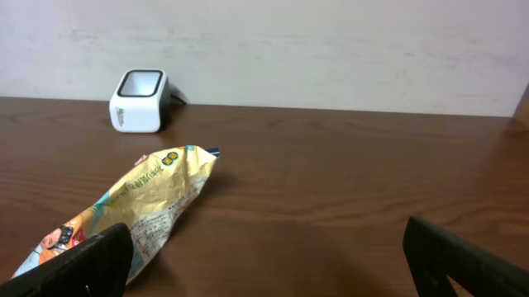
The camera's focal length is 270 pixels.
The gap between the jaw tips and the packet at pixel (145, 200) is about 20.1 cm.
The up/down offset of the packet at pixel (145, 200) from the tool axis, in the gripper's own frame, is 8.5 cm down.
